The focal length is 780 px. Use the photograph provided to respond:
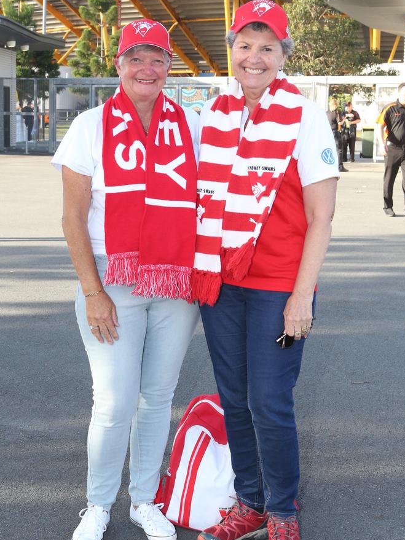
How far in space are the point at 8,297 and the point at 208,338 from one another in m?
4.40

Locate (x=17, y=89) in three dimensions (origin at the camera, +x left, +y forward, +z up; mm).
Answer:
(7441, 31522, 7268)

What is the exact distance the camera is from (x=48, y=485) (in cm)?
351

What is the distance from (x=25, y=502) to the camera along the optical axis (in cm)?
336

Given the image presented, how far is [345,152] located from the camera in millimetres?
25778

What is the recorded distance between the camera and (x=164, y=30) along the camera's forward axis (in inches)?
117

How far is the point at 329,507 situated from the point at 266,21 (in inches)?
79.5

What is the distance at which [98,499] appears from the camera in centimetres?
307

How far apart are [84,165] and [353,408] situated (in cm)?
246

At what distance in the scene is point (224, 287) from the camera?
2856 millimetres

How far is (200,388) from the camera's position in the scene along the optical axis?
4.81 meters

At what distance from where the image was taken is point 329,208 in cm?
274

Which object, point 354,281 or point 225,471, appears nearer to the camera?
point 225,471

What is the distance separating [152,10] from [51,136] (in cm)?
2144

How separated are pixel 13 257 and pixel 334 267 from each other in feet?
11.5

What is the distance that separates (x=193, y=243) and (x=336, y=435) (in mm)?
1745

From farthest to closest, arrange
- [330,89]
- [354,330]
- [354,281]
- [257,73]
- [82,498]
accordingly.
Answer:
[330,89] > [354,281] > [354,330] > [82,498] > [257,73]

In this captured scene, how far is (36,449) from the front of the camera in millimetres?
3898

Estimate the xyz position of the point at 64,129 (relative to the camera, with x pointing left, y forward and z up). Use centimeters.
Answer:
(544, 3097, 556)

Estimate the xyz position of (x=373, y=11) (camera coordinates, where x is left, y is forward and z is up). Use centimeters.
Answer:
(-497, 2288, 753)

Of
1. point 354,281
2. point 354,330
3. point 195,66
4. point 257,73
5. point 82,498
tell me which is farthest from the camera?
point 195,66

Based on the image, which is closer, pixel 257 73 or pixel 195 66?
pixel 257 73
